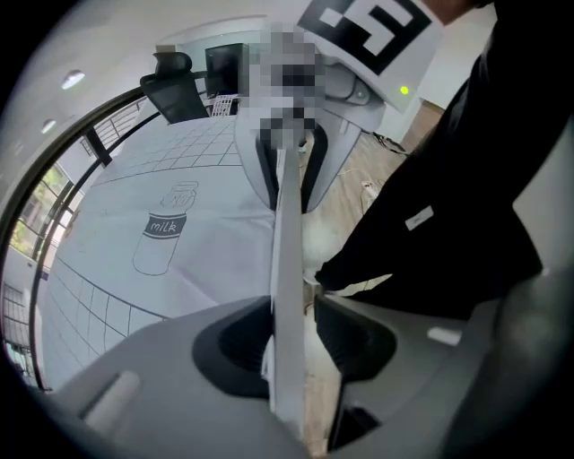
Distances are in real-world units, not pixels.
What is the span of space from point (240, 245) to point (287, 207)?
97 millimetres

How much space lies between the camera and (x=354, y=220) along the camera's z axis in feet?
3.81

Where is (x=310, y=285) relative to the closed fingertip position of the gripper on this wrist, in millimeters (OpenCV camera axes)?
(135, 343, 790)

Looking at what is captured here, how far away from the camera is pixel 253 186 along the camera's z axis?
0.404 feet

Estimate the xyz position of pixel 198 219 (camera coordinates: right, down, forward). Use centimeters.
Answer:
(-14.4, -1.6, 18.8)

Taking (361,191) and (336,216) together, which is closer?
(336,216)

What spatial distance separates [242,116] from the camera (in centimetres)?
8.2

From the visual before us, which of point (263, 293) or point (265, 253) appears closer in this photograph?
point (263, 293)

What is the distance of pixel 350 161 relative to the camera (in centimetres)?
167.8

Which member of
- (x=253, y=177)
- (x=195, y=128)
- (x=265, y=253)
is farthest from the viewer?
(x=195, y=128)

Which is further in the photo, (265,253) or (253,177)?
(265,253)

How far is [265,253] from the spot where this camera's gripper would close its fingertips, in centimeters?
8.0

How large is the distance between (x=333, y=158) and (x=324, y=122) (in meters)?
0.03

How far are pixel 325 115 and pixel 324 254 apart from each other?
976mm

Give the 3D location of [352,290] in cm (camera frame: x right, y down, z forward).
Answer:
(45.0, 44.6, 88.9)

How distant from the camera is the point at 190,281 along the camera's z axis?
143 mm

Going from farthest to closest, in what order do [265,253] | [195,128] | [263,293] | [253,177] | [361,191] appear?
1. [361,191]
2. [195,128]
3. [265,253]
4. [263,293]
5. [253,177]

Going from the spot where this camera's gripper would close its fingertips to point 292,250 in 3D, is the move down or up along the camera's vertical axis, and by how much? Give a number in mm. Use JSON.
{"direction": "up", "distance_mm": 37}

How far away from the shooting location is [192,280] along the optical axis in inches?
5.65

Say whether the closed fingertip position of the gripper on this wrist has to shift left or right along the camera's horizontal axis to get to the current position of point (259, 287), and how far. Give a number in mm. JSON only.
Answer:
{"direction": "left", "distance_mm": 45}

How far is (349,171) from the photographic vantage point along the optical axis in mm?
1534

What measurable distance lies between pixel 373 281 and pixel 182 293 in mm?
1153

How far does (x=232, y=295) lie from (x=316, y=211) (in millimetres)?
1102

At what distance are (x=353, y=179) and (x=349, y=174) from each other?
10.0cm

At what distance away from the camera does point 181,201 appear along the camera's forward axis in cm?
20.2

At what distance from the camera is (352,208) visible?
1.23 meters

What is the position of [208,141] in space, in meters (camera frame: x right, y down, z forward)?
(-0.239, -0.258, 0.317)
